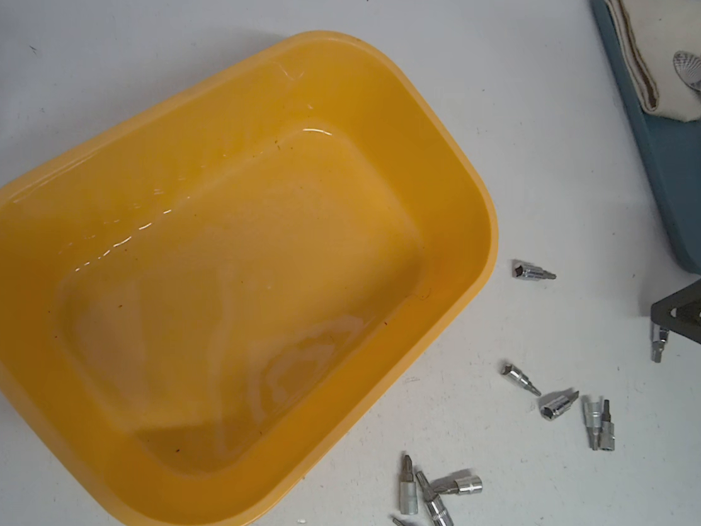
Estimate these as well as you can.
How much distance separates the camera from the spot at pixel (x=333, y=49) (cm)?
27.2cm
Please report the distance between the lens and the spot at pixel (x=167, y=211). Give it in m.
0.254m
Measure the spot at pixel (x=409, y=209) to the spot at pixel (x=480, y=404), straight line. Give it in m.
0.139m
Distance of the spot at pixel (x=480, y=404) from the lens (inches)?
11.8in
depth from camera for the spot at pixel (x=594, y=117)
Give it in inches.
17.5in
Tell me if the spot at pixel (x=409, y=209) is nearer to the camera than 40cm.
yes
